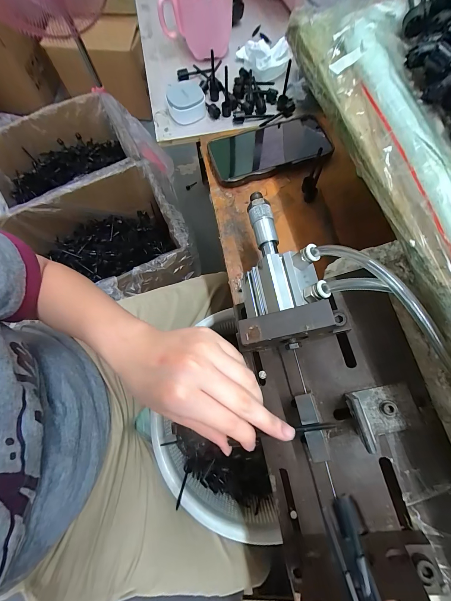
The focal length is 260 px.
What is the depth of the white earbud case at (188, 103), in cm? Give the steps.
Endpoints: (185, 80), (185, 125)
Real size ≈ 6.8 cm
Size in the image = 125 - 80 = 45 px
Distance from the camera = focal length * real size / size in the image = 260 * 6.8 / 45 = 39.3 cm
